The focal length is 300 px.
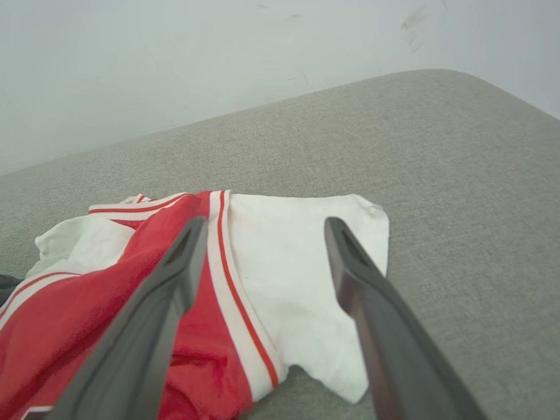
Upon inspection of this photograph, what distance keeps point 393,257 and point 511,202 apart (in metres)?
0.100

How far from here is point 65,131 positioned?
53.8cm

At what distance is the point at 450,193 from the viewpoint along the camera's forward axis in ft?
0.743

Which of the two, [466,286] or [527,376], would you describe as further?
[466,286]

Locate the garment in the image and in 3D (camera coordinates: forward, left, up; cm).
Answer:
(264, 266), at (20.0, 1.1, -3.8)

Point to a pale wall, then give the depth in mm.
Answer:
(179,67), 504 mm

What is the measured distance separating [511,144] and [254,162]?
0.228 meters

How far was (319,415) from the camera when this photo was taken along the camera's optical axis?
14.3 centimetres

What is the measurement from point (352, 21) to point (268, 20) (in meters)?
0.145

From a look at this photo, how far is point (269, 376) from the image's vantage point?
5.74 inches

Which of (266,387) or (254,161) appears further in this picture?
(254,161)

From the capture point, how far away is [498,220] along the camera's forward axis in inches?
8.04

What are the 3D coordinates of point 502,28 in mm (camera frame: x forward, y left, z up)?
(546, -414, 337)

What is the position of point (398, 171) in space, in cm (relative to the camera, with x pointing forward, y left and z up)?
(25.0, -9.8, 3.2)

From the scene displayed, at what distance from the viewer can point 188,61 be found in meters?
0.500

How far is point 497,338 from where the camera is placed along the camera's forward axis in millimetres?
155

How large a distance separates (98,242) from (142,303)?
0.586ft

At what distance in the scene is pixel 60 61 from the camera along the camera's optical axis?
18.19 inches

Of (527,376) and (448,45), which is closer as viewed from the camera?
(527,376)
